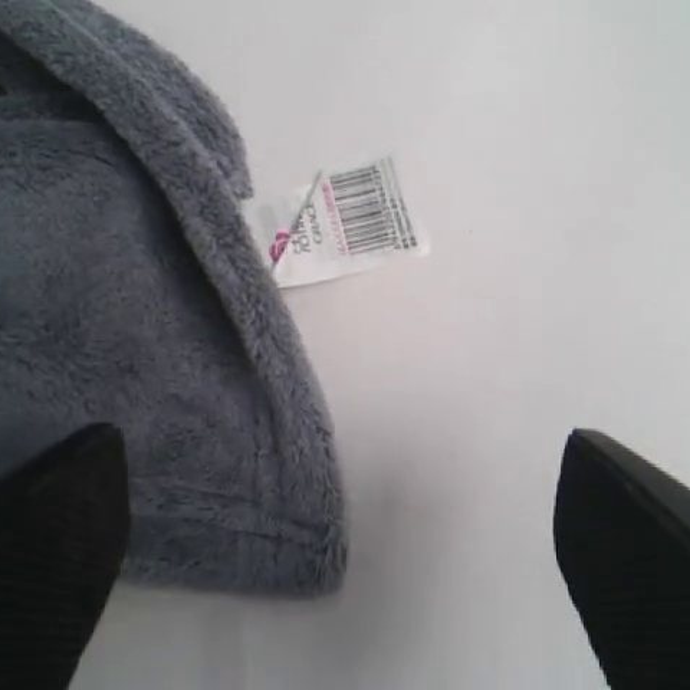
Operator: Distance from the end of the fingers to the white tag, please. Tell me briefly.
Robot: Distance from the fingertips to the white tag: 8.6 centimetres.
